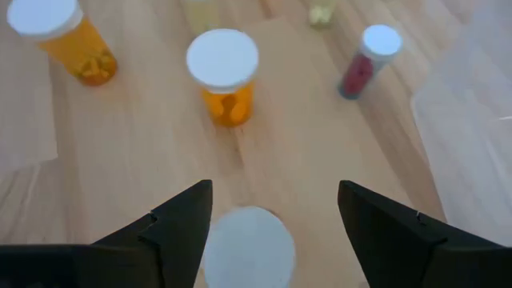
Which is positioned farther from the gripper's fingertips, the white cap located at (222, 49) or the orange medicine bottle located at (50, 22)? the orange medicine bottle
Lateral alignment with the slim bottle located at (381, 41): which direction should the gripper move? right
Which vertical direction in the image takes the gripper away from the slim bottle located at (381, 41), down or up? down
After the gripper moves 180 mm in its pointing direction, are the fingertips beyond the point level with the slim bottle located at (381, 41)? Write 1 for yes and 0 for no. 1
